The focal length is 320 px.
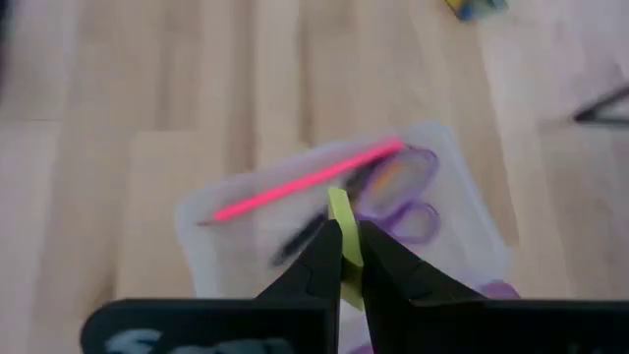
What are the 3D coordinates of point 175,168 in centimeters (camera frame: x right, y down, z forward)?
(-10.3, -0.8, 23.3)

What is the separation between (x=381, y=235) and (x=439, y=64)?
0.904 feet

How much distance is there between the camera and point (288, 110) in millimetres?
265

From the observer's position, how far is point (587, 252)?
0.294 m

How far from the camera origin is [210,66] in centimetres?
26.0

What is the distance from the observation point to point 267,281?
0.741 ft

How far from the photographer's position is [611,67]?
36.7 centimetres

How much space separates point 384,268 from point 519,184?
0.938 feet

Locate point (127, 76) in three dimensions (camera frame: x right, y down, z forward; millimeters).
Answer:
(-145, -79, 244)

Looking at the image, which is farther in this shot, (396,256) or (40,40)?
(40,40)

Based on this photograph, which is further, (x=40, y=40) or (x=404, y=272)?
(x=40, y=40)

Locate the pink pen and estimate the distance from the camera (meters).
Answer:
[306,182], 0.246 meters

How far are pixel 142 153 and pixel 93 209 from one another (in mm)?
49

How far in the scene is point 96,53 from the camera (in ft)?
0.797

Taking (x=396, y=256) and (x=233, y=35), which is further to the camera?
(x=233, y=35)

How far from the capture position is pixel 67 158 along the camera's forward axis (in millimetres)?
219

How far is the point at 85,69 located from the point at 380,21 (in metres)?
0.258

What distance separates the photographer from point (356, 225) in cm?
10.3
